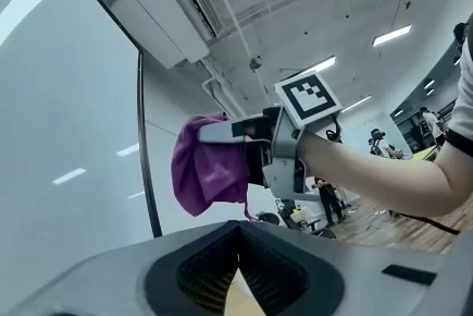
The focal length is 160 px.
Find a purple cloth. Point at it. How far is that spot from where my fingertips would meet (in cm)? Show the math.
Where the fingertips would meet: pixel (246, 215), depth ≈ 11.0 cm
Purple cloth: pixel (208, 174), depth ≈ 22.0 cm
Forward = object depth - fingertip depth = 22.0 - 11.0 = 11.0 cm
Right of the fingertips ≈ -4.5 cm
Down from the fingertips ≈ -0.5 cm
Total distance = sqrt(forward^2 + right^2 + down^2) = sqrt(11.0^2 + (-4.5)^2 + (-0.5)^2) = 11.9 cm
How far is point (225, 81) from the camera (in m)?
2.403
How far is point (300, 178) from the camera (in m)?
0.193
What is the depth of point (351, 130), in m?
5.196
